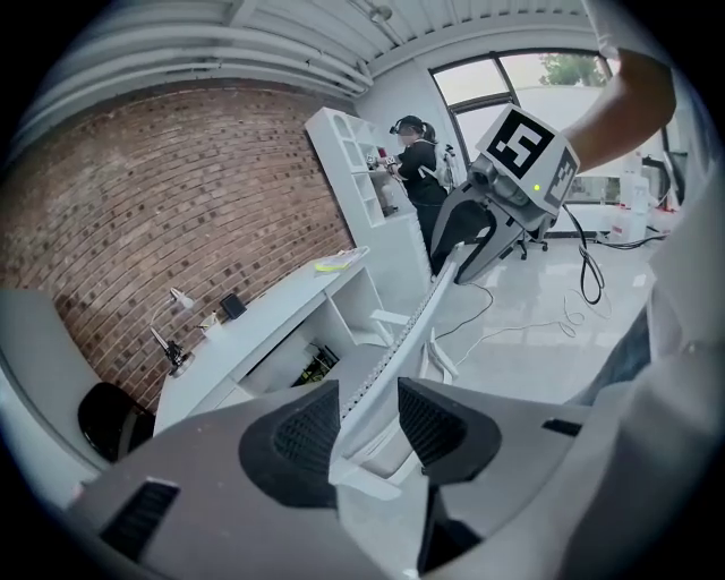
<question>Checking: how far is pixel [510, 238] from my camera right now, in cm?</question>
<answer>13.6</answer>
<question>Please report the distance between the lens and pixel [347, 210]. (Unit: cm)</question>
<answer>147.8</answer>
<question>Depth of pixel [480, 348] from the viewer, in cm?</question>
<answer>90.7</answer>
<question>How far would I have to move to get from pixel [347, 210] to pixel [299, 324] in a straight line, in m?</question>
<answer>1.082</answer>
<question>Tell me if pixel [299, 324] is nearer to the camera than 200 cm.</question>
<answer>Yes.</answer>
